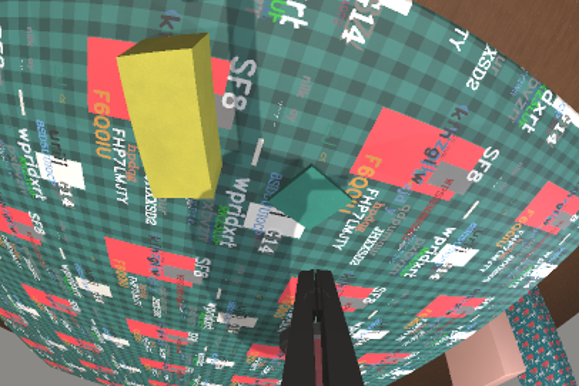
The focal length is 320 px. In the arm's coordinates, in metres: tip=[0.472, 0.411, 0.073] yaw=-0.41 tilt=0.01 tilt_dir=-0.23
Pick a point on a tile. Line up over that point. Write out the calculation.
Tile: at (310, 197)
Going straight down, the gripper lands at: (305, 155)
Error right in the picture ≈ 0.004 m
Error up in the picture ≈ -0.034 m
Picture right, in the arm's axes = (cos(yaw), sin(yaw)) = (cos(-0.41), sin(-0.41)) = (0.917, -0.399)
Picture up, in the arm's axes = (-sin(yaw), cos(yaw)) = (0.399, 0.917)
Move = error right * picture right + error up * picture up = 0.004 * (0.917, -0.399) + (-0.034) * (0.399, 0.917) = (-0.010, -0.033) m
New position = tip + move = (0.472, 0.411) + (-0.010, -0.033) = (0.462, 0.378) m
Distance to move = sqrt((-0.010)^2 + (-0.033)^2) = 0.034 m
Lined up already (within 0.02 m)? 0.034 >= 0.02, so no
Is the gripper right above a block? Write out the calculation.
Block: at (174, 113)
Going straight down, the gripper lands at: (305, 155)
Error right in the picture ≈ -0.071 m
Error up in the picture ≈ 0.054 m
Picture right, in the arm's axes = (cos(yaw), sin(yaw)) = (cos(-0.41), sin(-0.41)) = (0.917, -0.399)
Picture up, in the arm's axes = (-sin(yaw), cos(yaw)) = (0.399, 0.917)
Move = error right * picture right + error up * picture up = -0.071 * (0.917, -0.399) + 0.054 * (0.399, 0.917) = (-0.044, 0.078) m
New position = tip + move = (0.472, 0.411) + (-0.044, 0.078) = (0.428, 0.489) m
Distance to move = sqrt((-0.044)^2 + 0.078^2) = 0.090 m
Lined up (within 0.02 m)? 0.090 >= 0.02, so no
